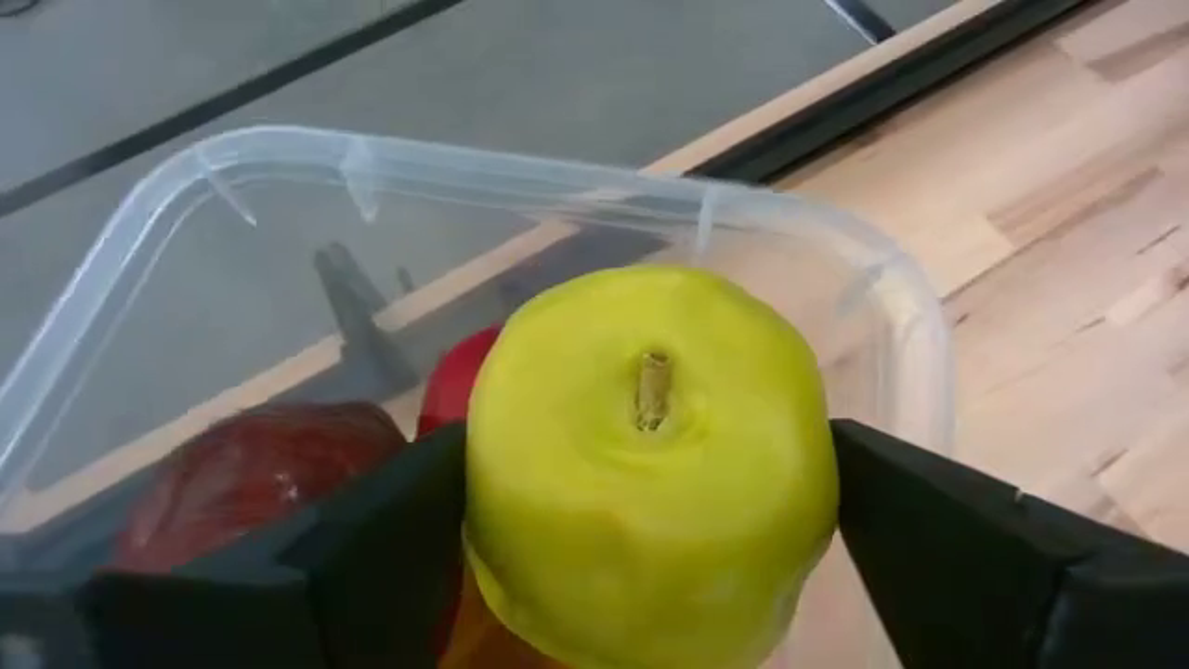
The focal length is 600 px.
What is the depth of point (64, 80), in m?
1.729
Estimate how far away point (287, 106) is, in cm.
159.2
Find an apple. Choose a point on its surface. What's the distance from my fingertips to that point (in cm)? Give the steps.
Where the fingertips would meet: at (654, 446), depth ≈ 11.0 cm
Apple: at (647, 456), depth ≈ 8.8 cm
Ahead = object depth - fingertip depth = 8.8 - 11.0 = -2.2 cm
Right of the fingertips ≈ -0.3 cm
Down from the fingertips ≈ -0.2 cm
Total distance = √(ahead² + right² + down²) = √((-2.2)² + (-0.3)² + (-0.2)²) = 2.2 cm
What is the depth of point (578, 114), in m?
1.486
